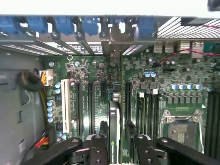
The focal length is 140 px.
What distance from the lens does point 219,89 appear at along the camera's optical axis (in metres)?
0.221

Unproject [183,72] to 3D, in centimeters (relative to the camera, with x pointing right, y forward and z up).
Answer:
(12.4, 22.6, 2.0)

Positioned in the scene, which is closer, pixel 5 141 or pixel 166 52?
pixel 5 141

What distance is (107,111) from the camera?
0.751 feet

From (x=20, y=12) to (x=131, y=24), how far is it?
0.075m

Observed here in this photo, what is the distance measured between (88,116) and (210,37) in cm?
21.2

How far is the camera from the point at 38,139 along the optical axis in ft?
0.642

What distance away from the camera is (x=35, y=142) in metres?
0.200

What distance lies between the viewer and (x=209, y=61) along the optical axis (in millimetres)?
226

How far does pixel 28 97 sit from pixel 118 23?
15.2cm

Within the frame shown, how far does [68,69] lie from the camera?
0.716 ft

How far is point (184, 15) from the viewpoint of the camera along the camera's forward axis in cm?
7.2

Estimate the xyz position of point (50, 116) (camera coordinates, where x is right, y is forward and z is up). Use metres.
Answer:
(-0.097, 0.221, -0.054)

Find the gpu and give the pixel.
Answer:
(114, 129)

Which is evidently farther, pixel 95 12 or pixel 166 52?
pixel 166 52

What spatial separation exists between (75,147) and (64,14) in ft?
0.270

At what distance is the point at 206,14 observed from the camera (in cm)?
7.3

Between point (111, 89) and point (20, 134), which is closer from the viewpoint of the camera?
point (20, 134)
